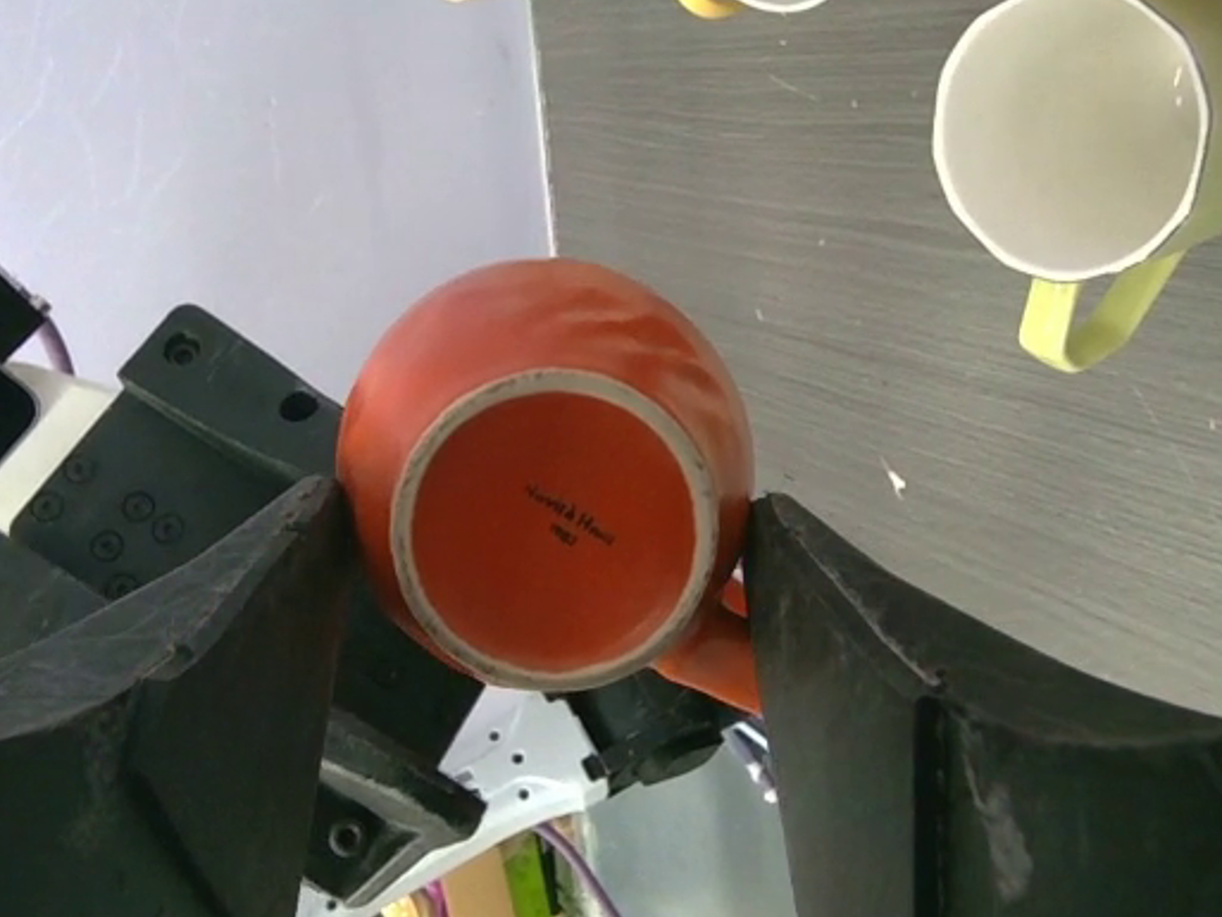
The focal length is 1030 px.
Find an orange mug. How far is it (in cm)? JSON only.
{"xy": [541, 448], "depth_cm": 12.4}
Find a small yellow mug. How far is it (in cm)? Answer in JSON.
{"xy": [1146, 98], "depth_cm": 31.8}
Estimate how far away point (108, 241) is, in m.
0.678
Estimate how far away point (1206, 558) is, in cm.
39.3
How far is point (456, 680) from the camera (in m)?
0.215
